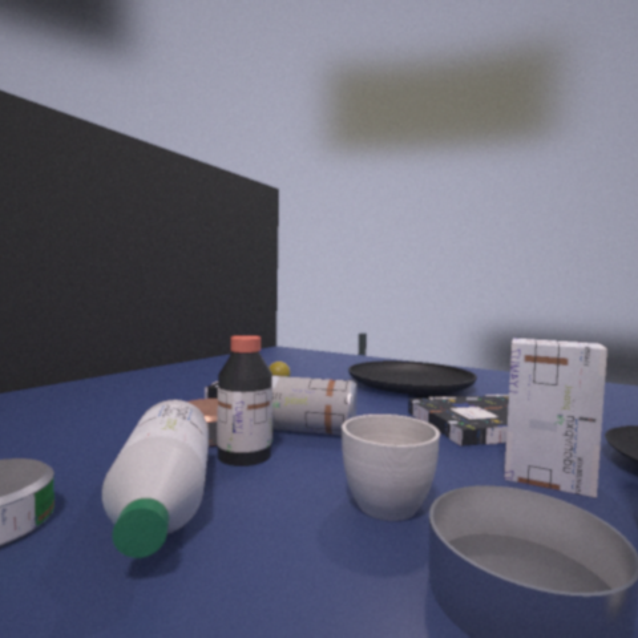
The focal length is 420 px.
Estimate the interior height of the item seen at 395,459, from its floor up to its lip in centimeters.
6.1 cm
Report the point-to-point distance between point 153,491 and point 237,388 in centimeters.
15.6 cm
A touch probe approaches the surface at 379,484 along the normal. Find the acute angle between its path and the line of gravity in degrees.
80°
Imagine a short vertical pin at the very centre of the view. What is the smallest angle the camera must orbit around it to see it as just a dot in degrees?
86°
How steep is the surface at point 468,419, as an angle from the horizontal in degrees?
0°
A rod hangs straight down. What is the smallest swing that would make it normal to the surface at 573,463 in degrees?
90°
